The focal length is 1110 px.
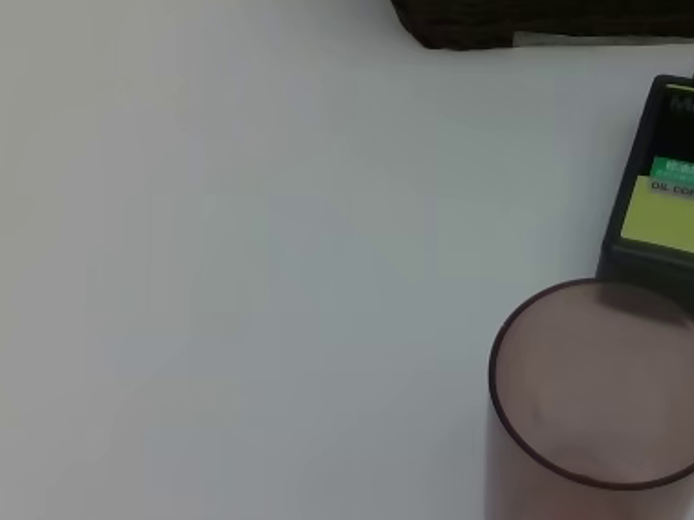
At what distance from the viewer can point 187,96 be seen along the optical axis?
527 mm

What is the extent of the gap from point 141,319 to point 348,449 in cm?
10.2

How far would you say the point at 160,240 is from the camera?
0.475 metres

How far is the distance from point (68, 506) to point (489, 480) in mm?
154

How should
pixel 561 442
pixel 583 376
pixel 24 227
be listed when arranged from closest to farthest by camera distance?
pixel 583 376 < pixel 561 442 < pixel 24 227

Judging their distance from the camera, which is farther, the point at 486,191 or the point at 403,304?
the point at 486,191

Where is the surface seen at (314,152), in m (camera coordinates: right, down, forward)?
(-0.015, -0.048, 0.502)

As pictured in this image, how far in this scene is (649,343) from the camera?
0.332m

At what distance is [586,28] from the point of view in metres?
0.527

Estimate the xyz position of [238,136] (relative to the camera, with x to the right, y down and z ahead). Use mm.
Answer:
(-48, -56, 510)

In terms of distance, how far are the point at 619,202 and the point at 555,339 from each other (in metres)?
0.111

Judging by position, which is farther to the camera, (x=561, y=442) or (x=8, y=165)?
(x=8, y=165)

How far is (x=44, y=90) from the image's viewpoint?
1.745 ft

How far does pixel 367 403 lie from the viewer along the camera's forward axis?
0.422 metres

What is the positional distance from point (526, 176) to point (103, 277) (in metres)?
0.185

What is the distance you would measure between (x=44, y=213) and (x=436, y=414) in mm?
192

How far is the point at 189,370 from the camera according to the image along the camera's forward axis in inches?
17.12

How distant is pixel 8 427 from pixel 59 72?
0.188m

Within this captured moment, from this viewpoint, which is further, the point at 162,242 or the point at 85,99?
the point at 85,99

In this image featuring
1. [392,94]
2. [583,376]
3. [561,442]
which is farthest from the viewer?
[392,94]

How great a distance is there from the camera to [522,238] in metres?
0.466

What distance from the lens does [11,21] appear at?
0.561 metres

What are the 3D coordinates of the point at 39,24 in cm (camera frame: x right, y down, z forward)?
(-14.7, -11.3, 55.9)
